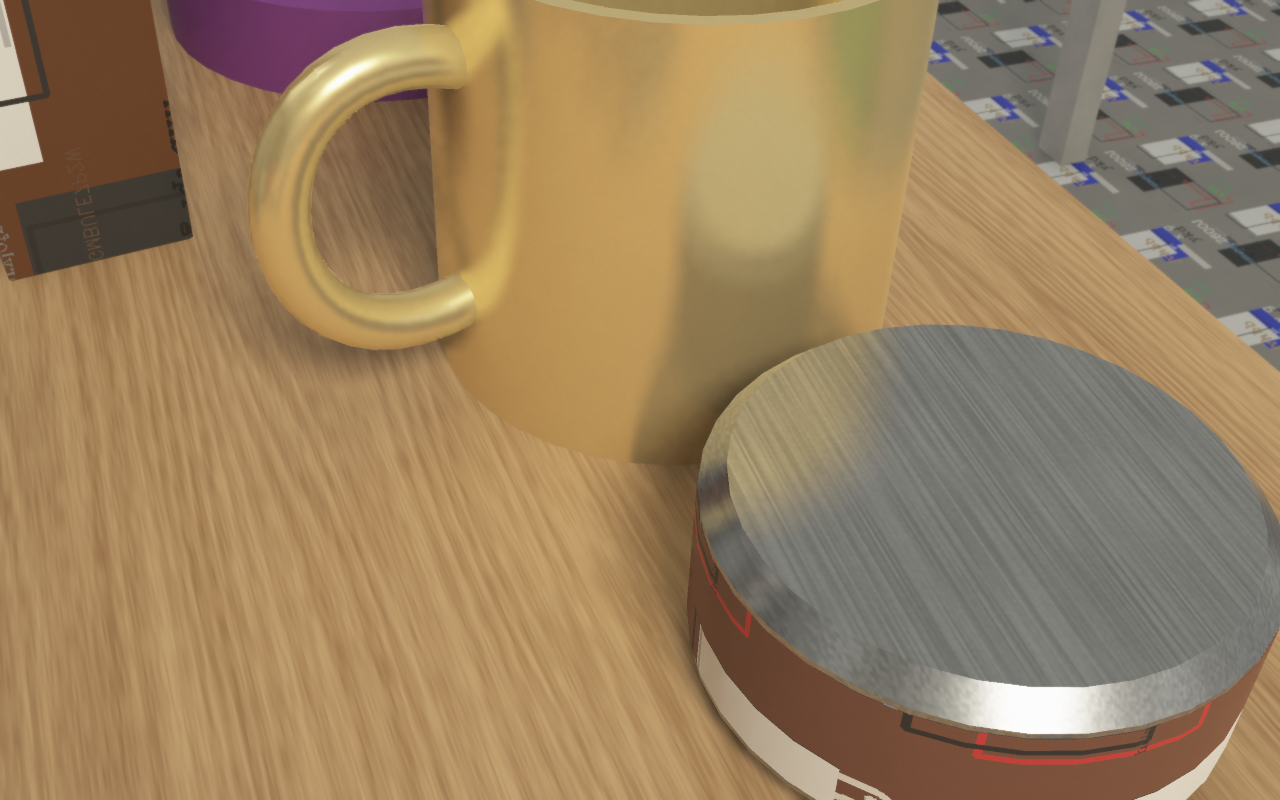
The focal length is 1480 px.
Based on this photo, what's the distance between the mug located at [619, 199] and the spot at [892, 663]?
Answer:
8.7 centimetres
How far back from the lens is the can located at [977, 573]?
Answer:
19.9 centimetres
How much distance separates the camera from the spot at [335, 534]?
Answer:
25.0 centimetres
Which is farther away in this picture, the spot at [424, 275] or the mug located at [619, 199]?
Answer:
The spot at [424, 275]
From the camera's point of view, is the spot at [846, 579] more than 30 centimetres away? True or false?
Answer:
False
